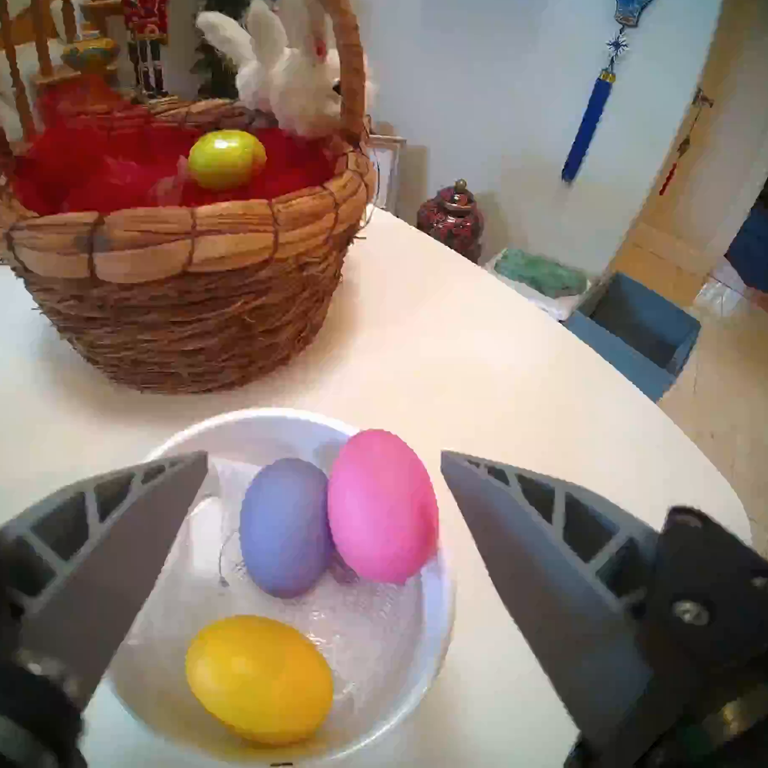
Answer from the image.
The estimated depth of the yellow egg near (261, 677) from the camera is 12 cm.
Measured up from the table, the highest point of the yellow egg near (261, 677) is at 5 cm.
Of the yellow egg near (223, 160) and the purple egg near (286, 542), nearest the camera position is the purple egg.
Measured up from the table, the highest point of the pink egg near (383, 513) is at 8 cm.
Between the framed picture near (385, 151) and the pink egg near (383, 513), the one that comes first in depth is the pink egg.
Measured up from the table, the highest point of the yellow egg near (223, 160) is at 14 cm.
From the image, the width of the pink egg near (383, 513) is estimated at 4 cm.
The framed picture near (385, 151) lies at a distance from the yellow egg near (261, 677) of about 141 cm.
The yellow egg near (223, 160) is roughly 4 cm across.
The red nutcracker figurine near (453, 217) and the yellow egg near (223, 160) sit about 114 cm from each other.
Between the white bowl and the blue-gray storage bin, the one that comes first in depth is the white bowl.
